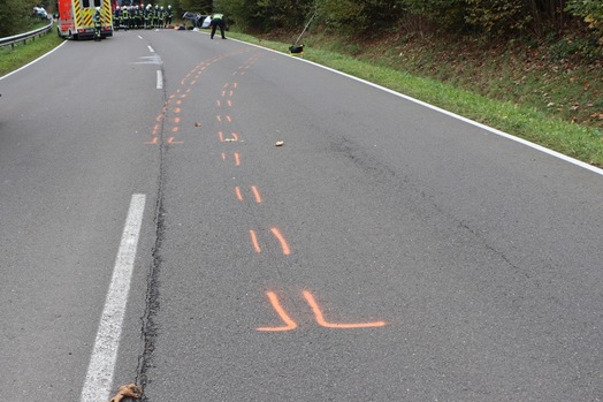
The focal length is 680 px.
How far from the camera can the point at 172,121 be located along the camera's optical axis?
11303 millimetres

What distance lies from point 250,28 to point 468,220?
42.9m

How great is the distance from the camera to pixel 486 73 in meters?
17.9

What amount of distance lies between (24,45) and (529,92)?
26.7m

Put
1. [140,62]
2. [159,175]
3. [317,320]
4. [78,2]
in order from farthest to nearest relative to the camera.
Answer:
1. [78,2]
2. [140,62]
3. [159,175]
4. [317,320]

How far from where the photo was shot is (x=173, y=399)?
137 inches

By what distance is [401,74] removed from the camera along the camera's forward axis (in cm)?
1826

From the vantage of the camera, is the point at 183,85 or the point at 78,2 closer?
the point at 183,85

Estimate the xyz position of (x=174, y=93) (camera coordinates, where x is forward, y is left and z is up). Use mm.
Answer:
(14739, 2794, 2351)

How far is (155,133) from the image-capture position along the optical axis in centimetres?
1031

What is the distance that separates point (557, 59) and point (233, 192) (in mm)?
11522

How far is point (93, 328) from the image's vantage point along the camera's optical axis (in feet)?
13.7

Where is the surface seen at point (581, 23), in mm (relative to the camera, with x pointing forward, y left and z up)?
(16345, -6595, 4186)

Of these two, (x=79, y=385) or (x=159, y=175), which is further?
(x=159, y=175)

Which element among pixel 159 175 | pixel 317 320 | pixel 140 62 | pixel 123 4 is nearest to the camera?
pixel 317 320

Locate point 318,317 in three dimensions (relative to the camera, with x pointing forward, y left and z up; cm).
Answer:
(437, -10, -74)

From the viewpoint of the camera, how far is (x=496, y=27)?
1925cm

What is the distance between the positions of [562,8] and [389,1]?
10.4 meters

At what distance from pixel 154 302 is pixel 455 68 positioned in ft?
53.9

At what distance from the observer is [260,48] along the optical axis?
29.2 metres

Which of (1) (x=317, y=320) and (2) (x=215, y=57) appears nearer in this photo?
(1) (x=317, y=320)

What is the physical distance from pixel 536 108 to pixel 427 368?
38.3 ft

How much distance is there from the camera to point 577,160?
27.8 ft
